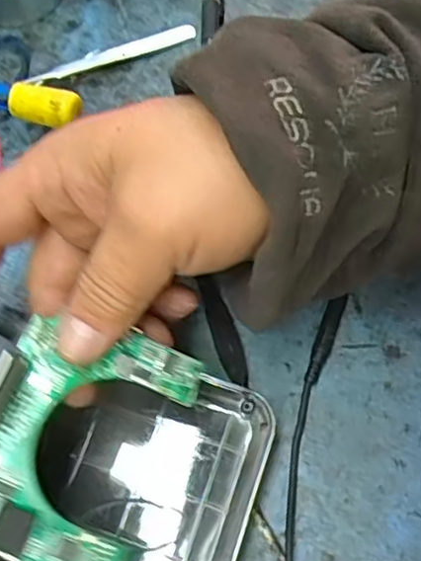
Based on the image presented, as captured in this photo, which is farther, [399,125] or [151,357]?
[151,357]

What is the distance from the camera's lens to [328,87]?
0.677ft

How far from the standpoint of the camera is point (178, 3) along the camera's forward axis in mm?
390

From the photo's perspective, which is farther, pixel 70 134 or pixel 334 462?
pixel 334 462

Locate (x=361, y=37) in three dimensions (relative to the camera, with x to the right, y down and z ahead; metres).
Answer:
(0.052, -0.084, 0.221)

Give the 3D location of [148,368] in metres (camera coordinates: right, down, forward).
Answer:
(-0.024, 0.034, 0.243)

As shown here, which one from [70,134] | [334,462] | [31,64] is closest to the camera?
[70,134]

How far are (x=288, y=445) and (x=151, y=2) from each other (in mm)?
275

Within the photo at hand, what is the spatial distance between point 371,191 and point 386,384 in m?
0.107

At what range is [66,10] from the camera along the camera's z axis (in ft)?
1.279

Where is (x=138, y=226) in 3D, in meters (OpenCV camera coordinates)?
(-0.023, -0.017, 0.207)

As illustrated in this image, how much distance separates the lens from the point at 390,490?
0.272 meters

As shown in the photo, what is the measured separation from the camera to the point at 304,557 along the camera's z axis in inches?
10.32

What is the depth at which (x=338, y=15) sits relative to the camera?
0.747 feet

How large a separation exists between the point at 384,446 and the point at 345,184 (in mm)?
129

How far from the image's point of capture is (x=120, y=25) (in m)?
0.385

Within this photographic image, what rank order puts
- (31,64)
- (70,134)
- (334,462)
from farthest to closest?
(31,64) > (334,462) > (70,134)

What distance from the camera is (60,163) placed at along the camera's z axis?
22.4cm

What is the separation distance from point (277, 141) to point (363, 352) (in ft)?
0.441

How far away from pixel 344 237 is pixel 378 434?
4.08 inches

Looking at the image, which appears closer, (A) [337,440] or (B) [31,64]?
(A) [337,440]

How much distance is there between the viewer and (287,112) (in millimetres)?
204

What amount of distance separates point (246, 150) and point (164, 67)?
19.2 cm
